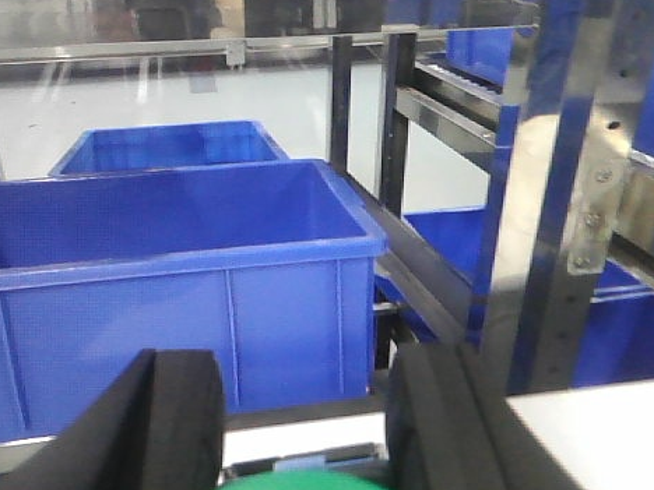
**Question:** Which is nearer in depth, the ribbed crate at (139, 292) or the spot at pixel (600, 270)?
**Answer:** Between the ribbed crate at (139, 292) and the spot at pixel (600, 270), the one closer to the camera is the ribbed crate at (139, 292).

**Question:** distance camera the spot at pixel (492, 182)
**Answer:** In this image, the depth of the spot at pixel (492, 182) is roughly 62.3 cm.

**Question:** Quick check: how far is the ribbed crate at (139, 292) from the spot at pixel (376, 207)?
**Answer:** Taking depth into account, the ribbed crate at (139, 292) and the spot at pixel (376, 207) are 58.9 cm apart.

**Question:** Taking 50 cm as the threshold, is the spot at pixel (425, 120) beyond it from the camera? (yes/no)
**Answer:** Yes

**Question:** How far into the scene is the spot at pixel (337, 314), counting from the camera?
**Answer:** The spot at pixel (337, 314) has a depth from the camera of 63.6 cm.

**Question:** please estimate depth for the spot at pixel (548, 184)
**Answer:** Relative to the camera, the spot at pixel (548, 184) sits at a depth of 65.8 cm.

